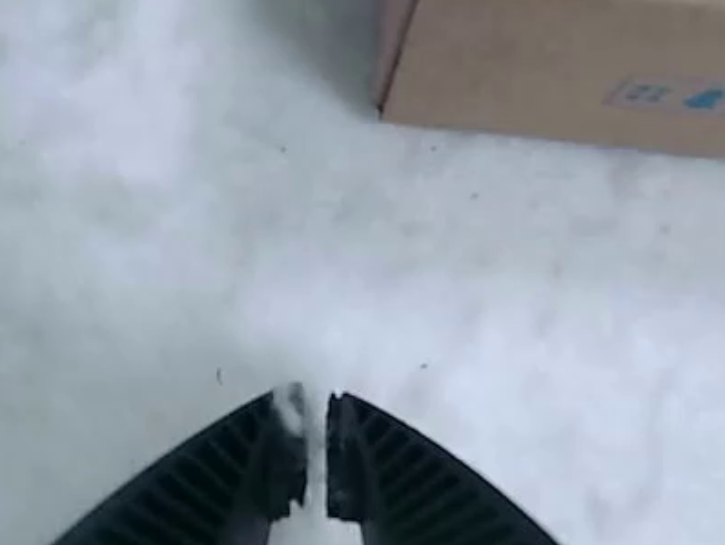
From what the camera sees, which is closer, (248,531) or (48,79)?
(248,531)

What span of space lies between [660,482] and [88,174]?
0.400 feet

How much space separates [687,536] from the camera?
0.155 metres

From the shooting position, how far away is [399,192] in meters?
0.157

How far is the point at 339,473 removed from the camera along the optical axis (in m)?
0.122

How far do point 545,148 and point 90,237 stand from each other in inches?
3.48

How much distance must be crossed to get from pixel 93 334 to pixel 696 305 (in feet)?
0.376

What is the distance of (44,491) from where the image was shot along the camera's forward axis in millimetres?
144

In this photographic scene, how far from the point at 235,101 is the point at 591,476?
0.097 meters

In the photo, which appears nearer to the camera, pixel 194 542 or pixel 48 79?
pixel 194 542

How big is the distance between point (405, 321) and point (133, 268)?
51 millimetres

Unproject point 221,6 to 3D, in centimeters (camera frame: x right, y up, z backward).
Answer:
(-2.7, 5.1, -15.8)

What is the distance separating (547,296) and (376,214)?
0.037m

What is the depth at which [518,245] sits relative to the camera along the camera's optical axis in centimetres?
15.9

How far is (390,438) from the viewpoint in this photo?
0.393 ft

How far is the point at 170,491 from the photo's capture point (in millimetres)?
106

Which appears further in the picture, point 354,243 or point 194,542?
point 354,243

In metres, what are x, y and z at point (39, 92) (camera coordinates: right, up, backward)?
(-0.060, 0.034, -0.154)

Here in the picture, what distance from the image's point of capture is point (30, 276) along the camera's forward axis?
0.489 feet

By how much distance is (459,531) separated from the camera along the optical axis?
0.100m

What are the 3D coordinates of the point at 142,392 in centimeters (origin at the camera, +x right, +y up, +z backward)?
(-3.9, -2.2, -14.7)
